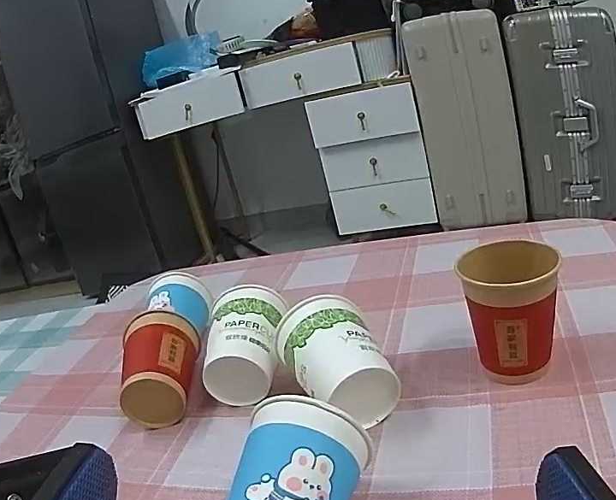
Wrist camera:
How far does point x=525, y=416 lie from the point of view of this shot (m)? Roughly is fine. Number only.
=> 0.31
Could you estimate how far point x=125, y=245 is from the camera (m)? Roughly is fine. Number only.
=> 2.07
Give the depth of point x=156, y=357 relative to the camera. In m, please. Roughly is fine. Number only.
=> 0.40
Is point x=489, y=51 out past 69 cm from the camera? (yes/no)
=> yes
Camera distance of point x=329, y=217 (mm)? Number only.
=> 2280
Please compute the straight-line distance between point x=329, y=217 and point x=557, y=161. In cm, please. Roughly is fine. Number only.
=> 104
